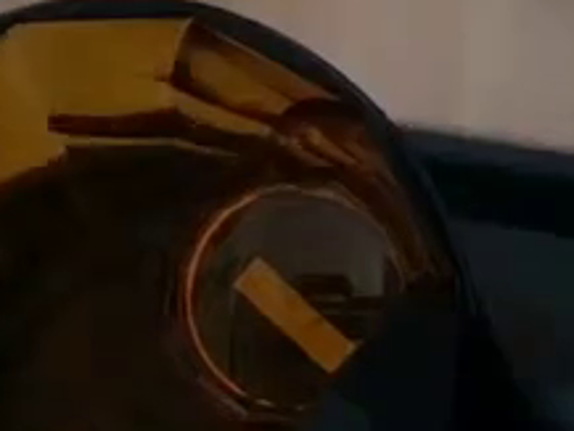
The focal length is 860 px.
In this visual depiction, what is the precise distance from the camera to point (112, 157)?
0.475 feet

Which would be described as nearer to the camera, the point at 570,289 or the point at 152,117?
the point at 152,117

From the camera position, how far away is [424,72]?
28.3cm

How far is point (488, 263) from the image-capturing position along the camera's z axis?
0.819 ft

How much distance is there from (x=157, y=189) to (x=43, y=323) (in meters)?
0.028

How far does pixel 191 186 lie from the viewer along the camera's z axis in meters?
0.147

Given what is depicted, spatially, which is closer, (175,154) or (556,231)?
(175,154)

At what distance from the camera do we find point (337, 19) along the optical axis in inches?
11.50

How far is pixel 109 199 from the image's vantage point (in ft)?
0.481

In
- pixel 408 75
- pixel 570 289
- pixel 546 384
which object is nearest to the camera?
pixel 546 384

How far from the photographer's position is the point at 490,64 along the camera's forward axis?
281 mm

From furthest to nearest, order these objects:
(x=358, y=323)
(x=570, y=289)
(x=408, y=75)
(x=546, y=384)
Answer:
1. (x=408, y=75)
2. (x=570, y=289)
3. (x=358, y=323)
4. (x=546, y=384)

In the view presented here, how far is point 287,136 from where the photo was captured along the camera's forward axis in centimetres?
14.1

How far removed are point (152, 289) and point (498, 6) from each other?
0.190m

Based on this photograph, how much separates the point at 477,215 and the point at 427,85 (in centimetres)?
5.1

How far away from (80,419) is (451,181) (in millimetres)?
147

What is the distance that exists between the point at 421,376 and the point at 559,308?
0.175 meters

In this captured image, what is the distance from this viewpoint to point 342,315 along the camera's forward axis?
0.456ft

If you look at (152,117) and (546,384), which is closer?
(546,384)

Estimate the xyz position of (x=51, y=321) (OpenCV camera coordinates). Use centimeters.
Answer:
(-3.8, 1.7, 14.5)

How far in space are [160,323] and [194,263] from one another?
0.011 meters

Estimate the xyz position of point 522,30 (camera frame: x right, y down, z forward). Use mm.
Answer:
(80, -63, 283)

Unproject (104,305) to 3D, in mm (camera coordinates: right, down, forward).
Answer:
(-29, 15, 146)
